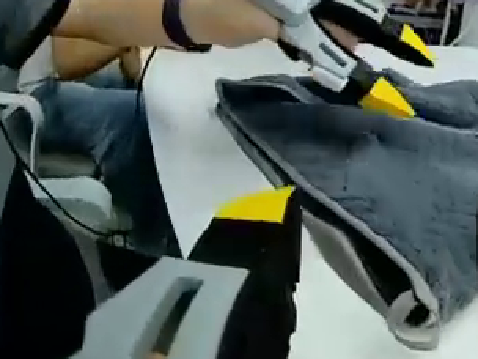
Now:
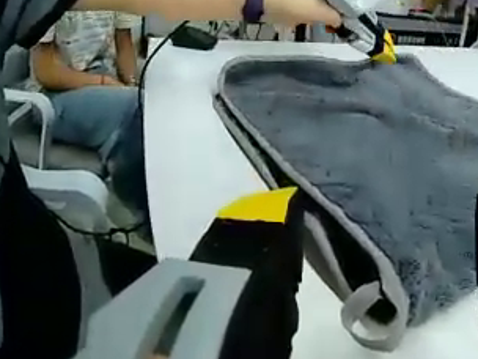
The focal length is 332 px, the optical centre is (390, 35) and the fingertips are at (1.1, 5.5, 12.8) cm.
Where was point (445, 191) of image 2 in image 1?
[450, 195]
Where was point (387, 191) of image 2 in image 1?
[393, 195]
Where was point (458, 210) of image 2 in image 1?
[464, 216]
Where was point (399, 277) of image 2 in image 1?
[423, 280]
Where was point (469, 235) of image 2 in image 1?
[472, 236]
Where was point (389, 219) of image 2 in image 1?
[403, 225]
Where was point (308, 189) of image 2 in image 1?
[315, 194]
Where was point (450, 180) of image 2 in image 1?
[451, 182]
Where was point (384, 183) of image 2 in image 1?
[388, 187]
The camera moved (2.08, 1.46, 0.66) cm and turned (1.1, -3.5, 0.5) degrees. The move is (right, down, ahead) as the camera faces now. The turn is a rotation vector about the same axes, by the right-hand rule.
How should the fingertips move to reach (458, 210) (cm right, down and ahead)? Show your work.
Same point in image 1: (464, 216)
Lens distortion: too large to triangulate
Estimated depth ≈ 19.4 cm
Right of the camera ≈ 4.5 cm
Down from the camera ≈ 11.5 cm
Offset = (right, down, depth) - fingertips = (4.5, 11.5, 19.4) - (1.1, 5.5, 12.8) = (3.4, 6.0, 6.6) cm
Between the fingers? no
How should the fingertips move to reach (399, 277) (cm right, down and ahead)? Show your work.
Same point in image 1: (423, 280)
Lens distortion: too large to triangulate
Estimated depth ≈ 11.7 cm
Right of the camera ≈ 0.4 cm
Down from the camera ≈ 10.6 cm
Offset = (right, down, depth) - fingertips = (0.4, 10.6, 11.7) - (1.1, 5.5, 12.8) = (-0.7, 5.1, -1.1) cm
Between the fingers? no
